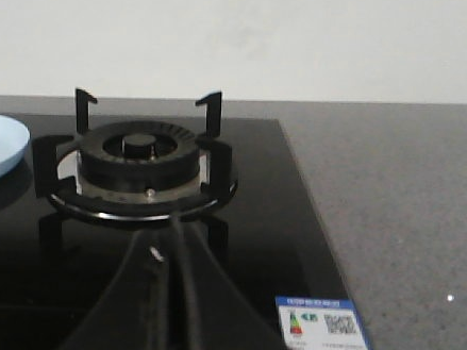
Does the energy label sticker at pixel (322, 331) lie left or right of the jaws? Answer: right
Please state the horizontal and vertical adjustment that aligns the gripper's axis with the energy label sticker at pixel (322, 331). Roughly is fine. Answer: right by 9 cm; down by 14 cm
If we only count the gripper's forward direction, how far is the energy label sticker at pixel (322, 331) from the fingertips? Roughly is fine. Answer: about 14 cm
